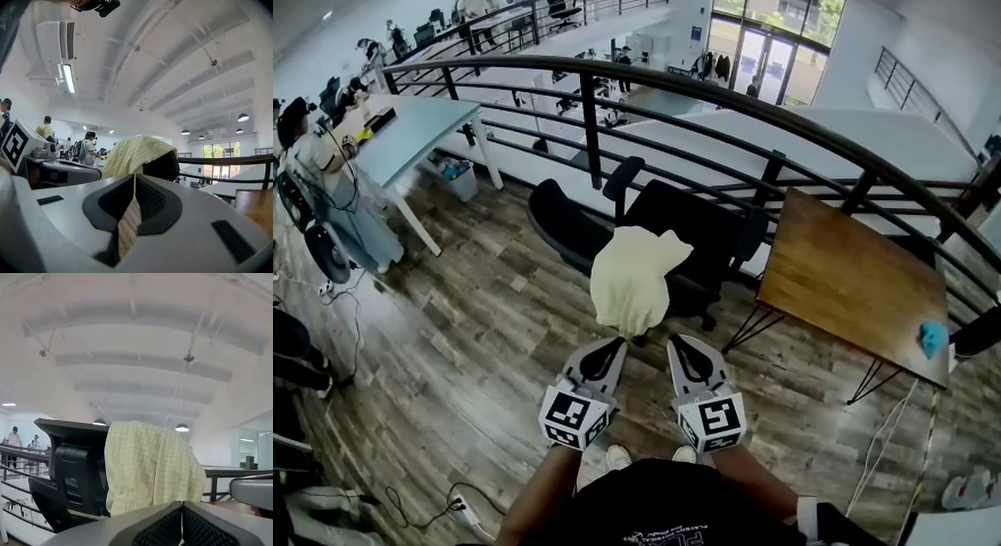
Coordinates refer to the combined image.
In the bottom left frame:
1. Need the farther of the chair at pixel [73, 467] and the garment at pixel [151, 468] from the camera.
The chair
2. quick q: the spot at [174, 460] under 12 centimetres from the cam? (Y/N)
N
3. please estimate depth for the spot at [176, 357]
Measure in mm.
3156 millimetres
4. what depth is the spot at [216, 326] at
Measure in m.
2.056 metres
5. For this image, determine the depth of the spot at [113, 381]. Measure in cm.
449.5 centimetres
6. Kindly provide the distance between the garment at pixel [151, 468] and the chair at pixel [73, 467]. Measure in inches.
4.8 inches
